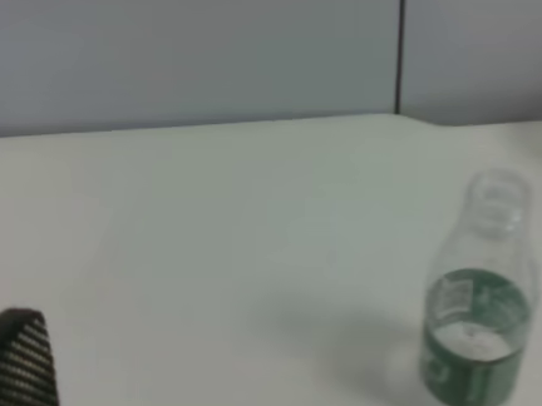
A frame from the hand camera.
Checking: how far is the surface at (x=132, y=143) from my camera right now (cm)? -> 66.2
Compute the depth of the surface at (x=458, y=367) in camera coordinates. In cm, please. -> 39.1
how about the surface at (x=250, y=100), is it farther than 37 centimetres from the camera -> yes
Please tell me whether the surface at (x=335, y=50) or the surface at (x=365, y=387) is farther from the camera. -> surface at (x=335, y=50)
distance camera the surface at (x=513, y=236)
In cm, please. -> 37.3
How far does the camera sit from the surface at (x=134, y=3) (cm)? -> 60.4
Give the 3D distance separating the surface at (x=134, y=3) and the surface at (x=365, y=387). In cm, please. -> 35.0
